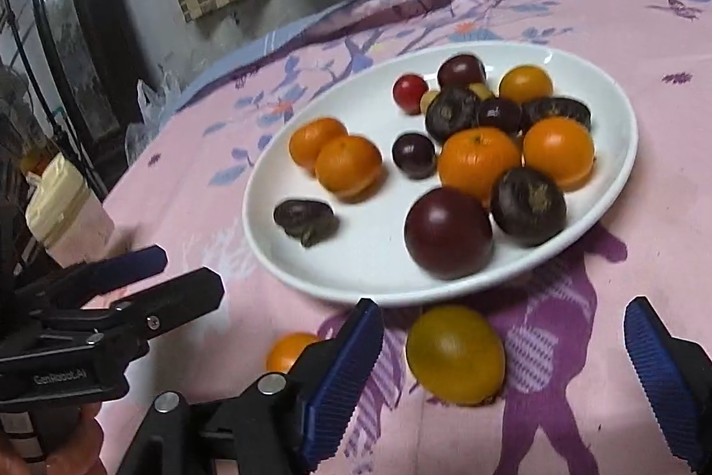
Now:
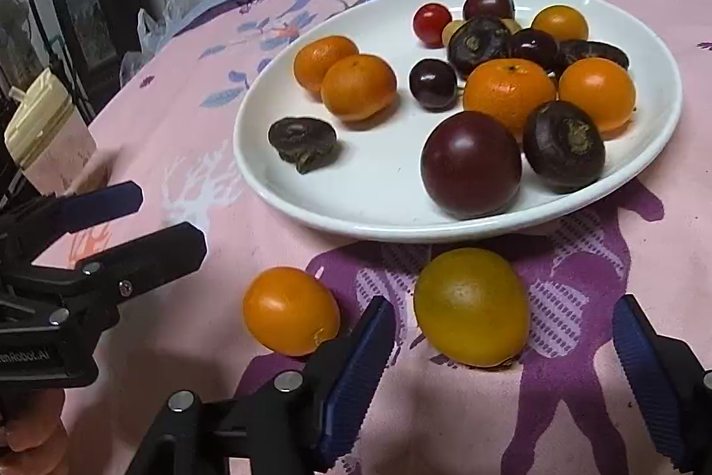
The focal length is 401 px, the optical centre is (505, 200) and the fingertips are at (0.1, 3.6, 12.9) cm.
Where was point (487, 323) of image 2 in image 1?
[467, 367]
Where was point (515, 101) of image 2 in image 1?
[480, 171]
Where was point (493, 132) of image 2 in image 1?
[462, 202]
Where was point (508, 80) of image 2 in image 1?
[474, 151]
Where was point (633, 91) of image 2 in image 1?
[590, 144]
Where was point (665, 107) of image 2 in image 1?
[622, 153]
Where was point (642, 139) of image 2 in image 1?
[602, 187]
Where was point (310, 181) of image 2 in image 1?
[313, 255]
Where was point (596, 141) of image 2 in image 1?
[555, 198]
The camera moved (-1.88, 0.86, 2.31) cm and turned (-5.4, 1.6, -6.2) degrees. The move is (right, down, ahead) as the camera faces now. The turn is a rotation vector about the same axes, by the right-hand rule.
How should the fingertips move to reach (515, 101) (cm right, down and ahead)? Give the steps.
Match in image 1: (480, 171)
Lens distortion: small
With the camera's turn undone = (480, 171) rotated by (5.4, -1.6, 6.2) degrees = (474, 129)
Shift in x = 474 - 515 = -41 px
Pixels from centre = 474 - 505 = -31 px
Depth = (focal length * move right - pixels from centre * move ahead) / shift = (401 * (-1.88) - (-31) * 2.31) / (-41) = (-753.88 - (-71.61)) / (-41) = -682.27 / (-41) = 16.6 cm
Right of the camera = (x - centre x) * depth / focal length = (515 - 505) * 16.6 / 401 = 0.4 cm
Down from the camera = (y - centre y) * depth / focal length = (101 - 200) * 16.6 / 401 = -4.1 cm
From the fingertips = (right, down, depth) - fingertips = (0.4, -4.1, 16.6) - (0.1, 3.6, 12.9) = (0.3, -7.7, 3.7) cm
Between the fingers? no
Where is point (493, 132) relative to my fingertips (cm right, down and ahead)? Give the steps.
Match in image 1: (462, 202)
Lens distortion: small
With the camera's turn undone = (462, 202) rotated by (5.4, -1.6, 6.2) degrees = (453, 159)
Shift in x = 453 - 493 = -40 px
Pixels from centre = 453 - 505 = -52 px
Depth = (focal length * move right - pixels from centre * move ahead) / shift = (401 * (-1.88) - (-52) * 2.31) / (-40) = (-753.88 - (-120.12)) / (-40) = -633.76 / (-40) = 15.8 cm
Right of the camera = (x - centre x) * depth / focal length = (493 - 505) * 15.8 / 401 = -0.5 cm
Down from the camera = (y - centre y) * depth / focal length = (132 - 200) * 15.8 / 401 = -2.7 cm
From the fingertips = (right, down, depth) - fingertips = (-0.5, -2.7, 15.8) - (0.1, 3.6, 12.9) = (-0.6, -6.3, 2.9) cm
Between the fingers? no
